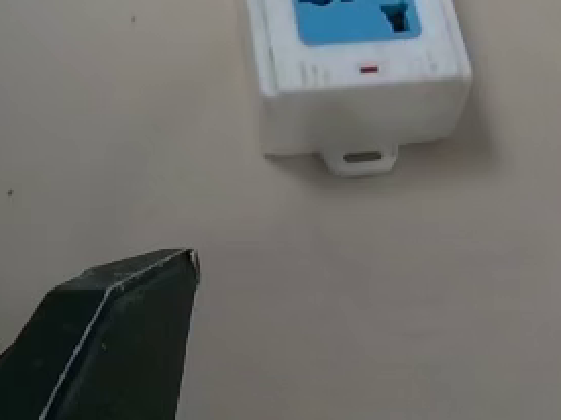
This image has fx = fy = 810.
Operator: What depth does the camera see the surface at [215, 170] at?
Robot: The depth is 23.5 centimeters.
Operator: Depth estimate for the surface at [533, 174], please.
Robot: Depth: 23.9 centimeters.
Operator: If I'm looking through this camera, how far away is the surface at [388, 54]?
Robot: It's 21.7 centimeters away.
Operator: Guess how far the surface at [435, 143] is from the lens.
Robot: 24.3 centimeters, roughly.
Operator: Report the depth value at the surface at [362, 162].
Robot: I'd estimate 23.7 centimeters.
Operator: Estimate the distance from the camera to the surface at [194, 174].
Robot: I'd estimate 23.4 centimeters.
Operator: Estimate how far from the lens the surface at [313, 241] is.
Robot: It's roughly 22.6 centimeters from the lens.
